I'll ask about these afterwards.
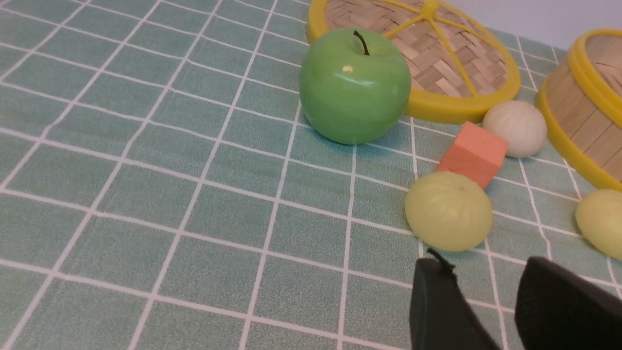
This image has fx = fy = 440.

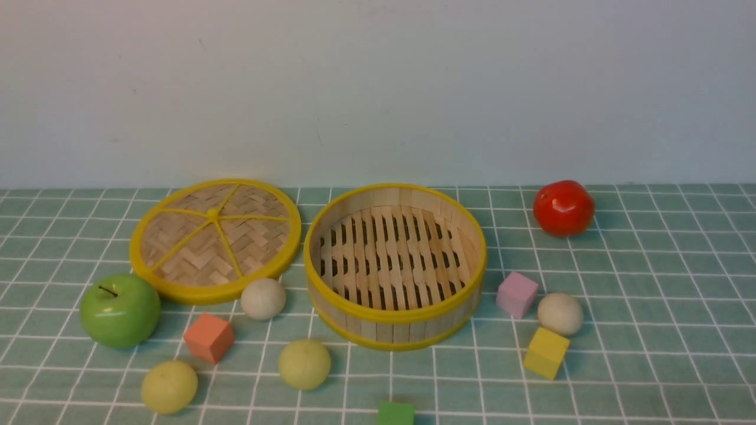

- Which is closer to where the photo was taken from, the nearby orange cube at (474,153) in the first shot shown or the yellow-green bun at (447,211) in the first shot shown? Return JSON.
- {"value": "yellow-green bun"}
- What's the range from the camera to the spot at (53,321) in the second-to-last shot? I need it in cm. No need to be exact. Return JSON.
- {"value_cm": 20}
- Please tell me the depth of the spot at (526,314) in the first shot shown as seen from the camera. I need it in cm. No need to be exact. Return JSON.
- {"value_cm": 11}
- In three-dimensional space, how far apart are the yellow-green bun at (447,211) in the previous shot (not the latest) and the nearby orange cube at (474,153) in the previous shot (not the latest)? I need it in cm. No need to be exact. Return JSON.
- {"value_cm": 7}
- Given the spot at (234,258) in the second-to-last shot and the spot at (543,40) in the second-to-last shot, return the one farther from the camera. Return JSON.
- {"value": "spot at (543,40) in the second-to-last shot"}
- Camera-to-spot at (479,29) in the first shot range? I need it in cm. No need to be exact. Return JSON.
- {"value_cm": 48}
